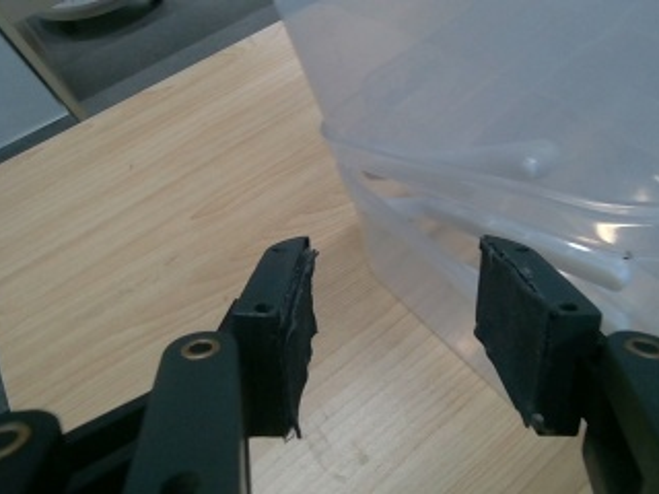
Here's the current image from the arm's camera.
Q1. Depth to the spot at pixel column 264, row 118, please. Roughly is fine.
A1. Approx. 41 cm.

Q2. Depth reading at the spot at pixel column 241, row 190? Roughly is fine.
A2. Approx. 37 cm.

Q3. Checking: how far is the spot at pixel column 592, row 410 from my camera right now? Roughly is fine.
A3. Approx. 7 cm.

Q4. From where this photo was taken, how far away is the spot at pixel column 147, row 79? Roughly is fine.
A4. Approx. 146 cm.

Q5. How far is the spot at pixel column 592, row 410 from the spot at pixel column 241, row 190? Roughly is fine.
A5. Approx. 32 cm.

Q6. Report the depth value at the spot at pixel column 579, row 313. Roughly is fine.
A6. Approx. 7 cm.

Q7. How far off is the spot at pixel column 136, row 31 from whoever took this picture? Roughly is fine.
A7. Approx. 161 cm.

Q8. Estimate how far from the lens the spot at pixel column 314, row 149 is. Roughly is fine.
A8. Approx. 38 cm.

